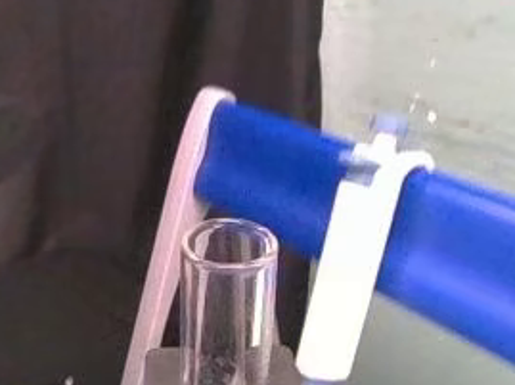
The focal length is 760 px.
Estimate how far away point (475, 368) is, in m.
0.855
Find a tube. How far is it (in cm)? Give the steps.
Location: (228, 324)
Edges: (185, 372), (267, 374)
Size in pixels = √((267 - 185)² + (374 - 372)²) = 82 px
True size ≈ 1.5 cm
Distance from the camera = focal length · true size / size in pixels = 760 · 1.5 / 82 = 13.9 cm
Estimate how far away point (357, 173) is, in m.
0.378
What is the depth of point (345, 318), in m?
0.389
